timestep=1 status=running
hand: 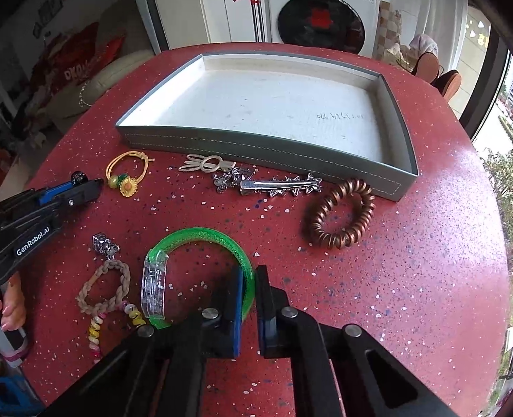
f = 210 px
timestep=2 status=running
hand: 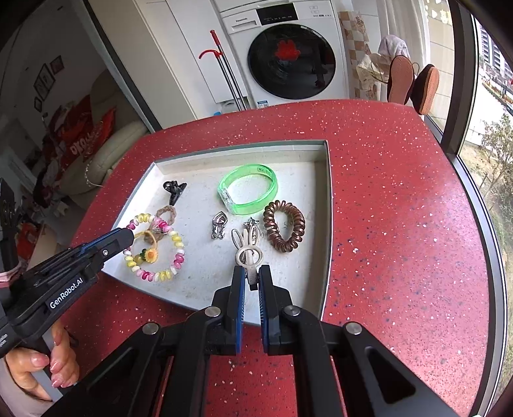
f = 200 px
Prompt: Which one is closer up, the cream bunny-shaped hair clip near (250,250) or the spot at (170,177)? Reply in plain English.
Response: In this photo, of the cream bunny-shaped hair clip near (250,250) and the spot at (170,177), the one closer to the camera is the cream bunny-shaped hair clip near (250,250).

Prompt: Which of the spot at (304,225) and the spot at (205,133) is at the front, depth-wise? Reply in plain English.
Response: Measured from the camera, the closer of the spot at (304,225) and the spot at (205,133) is the spot at (304,225).

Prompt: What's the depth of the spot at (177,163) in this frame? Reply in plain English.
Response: In camera coordinates, the spot at (177,163) has a depth of 316 mm.

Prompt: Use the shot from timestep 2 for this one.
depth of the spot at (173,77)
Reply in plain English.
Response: The spot at (173,77) lies at roughly 819 mm from the camera.

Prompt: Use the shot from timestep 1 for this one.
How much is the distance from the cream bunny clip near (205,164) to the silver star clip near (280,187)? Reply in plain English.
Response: The real-world distance between the cream bunny clip near (205,164) and the silver star clip near (280,187) is approximately 71 mm.

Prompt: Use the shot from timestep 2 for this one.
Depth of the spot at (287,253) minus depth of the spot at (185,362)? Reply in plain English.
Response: Compared with the spot at (185,362), the spot at (287,253) is farther from the lens by 142 mm.

